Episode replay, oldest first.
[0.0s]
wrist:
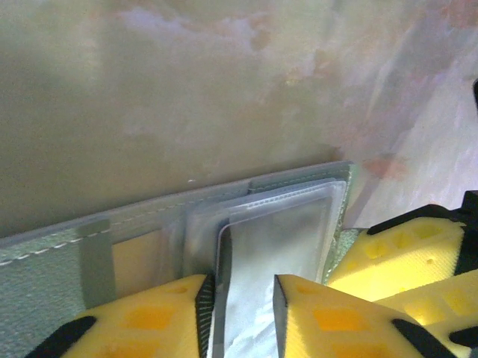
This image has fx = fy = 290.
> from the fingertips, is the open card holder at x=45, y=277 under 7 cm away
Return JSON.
{"result": true}
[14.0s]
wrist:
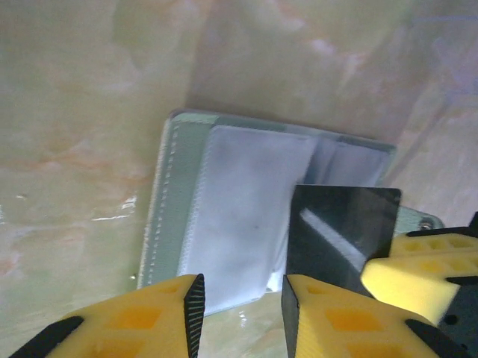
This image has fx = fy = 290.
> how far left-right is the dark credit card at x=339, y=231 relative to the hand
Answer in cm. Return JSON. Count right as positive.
{"right_cm": 5.1}
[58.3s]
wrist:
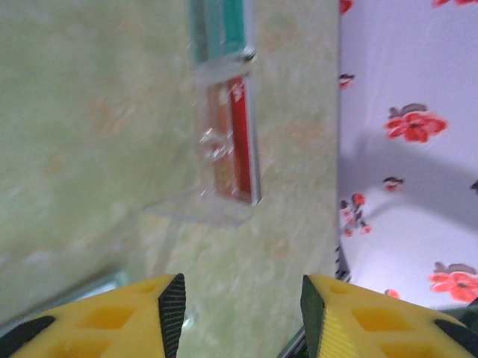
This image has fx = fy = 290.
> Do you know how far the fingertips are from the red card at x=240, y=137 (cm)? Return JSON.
{"result_cm": 11.9}
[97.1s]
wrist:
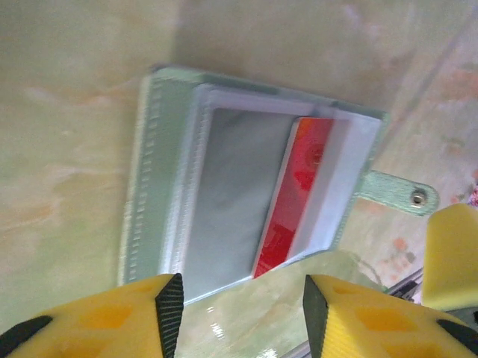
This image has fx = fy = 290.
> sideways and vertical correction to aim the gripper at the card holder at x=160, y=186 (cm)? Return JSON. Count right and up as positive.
{"right_cm": -3.1, "up_cm": 1.7}
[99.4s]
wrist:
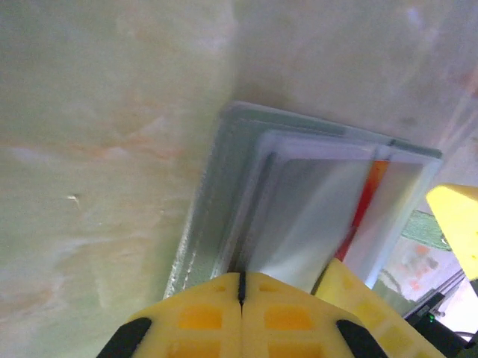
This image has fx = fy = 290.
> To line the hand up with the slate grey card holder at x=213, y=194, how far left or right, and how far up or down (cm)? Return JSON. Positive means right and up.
{"right_cm": -0.9, "up_cm": 2.7}
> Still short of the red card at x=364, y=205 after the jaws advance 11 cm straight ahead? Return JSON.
{"result": false}
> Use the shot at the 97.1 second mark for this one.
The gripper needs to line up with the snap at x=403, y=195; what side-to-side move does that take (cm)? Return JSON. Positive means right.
{"right_cm": 10.7}
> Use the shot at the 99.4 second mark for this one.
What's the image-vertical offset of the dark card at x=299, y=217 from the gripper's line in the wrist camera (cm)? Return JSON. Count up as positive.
{"up_cm": 0.6}
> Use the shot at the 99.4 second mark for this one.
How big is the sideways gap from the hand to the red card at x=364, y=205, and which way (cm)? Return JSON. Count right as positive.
{"right_cm": 6.0}
